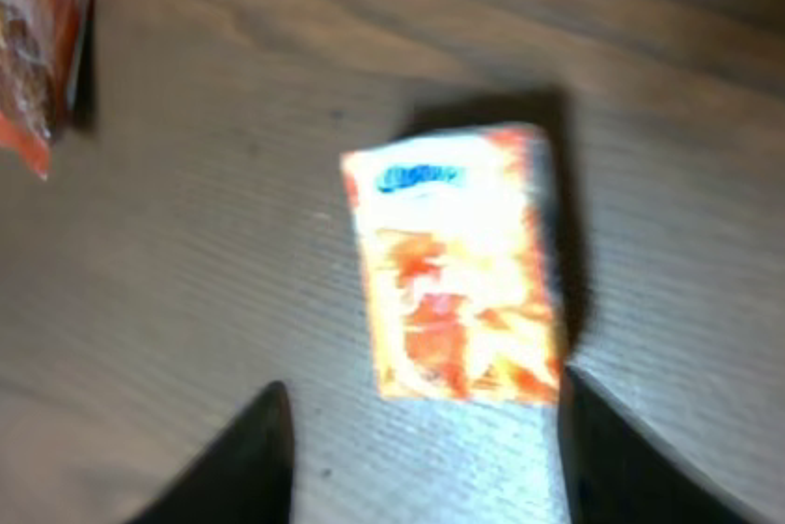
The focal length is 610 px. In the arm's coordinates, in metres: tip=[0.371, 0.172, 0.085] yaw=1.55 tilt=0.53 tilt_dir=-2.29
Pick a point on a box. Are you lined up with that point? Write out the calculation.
Box: pixel (457, 267)
Spot straight below the gripper: (520, 313)
Gap right in the picture ≈ -0.017 m
Gap up in the picture ≈ 0.012 m
Picture right, in the arm's axes = (cos(yaw), sin(yaw)) = (cos(1.55), sin(1.55)) = (0.021, 1.000)
Picture up, in the arm's axes = (-sin(yaw), cos(yaw)) = (-1.000, 0.021)
Move = gap right · picture right + gap up · picture up = -0.017 · (0.021, 1.000) + 0.012 · (-1.000, 0.021) = (-0.012, -0.017) m
New position = tip + move = (0.371, 0.172) + (-0.012, -0.017) = (0.359, 0.155) m
Distance to move = √((-0.012)² + (-0.017)²) = 0.021 m
Lined up (within 0.02 m)? 0.021 ≥ 0.02, so no
